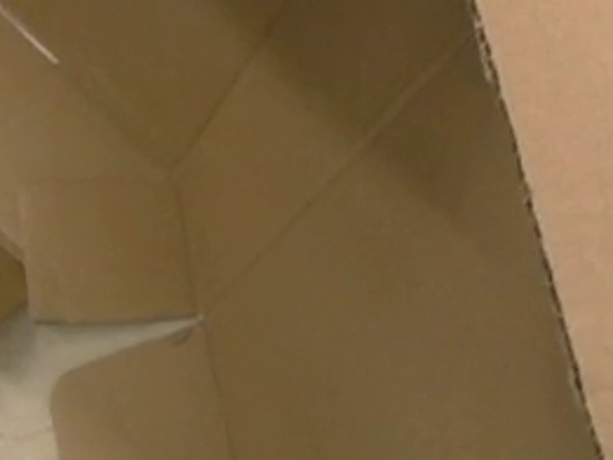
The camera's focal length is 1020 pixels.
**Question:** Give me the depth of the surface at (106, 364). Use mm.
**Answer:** 391 millimeters.

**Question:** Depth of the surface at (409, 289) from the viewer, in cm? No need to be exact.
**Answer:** 25 centimeters.

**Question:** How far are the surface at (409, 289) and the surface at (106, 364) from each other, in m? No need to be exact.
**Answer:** 0.17 meters.

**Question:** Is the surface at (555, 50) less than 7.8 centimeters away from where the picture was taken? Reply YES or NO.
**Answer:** NO.

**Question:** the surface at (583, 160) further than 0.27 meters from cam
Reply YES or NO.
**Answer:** NO.

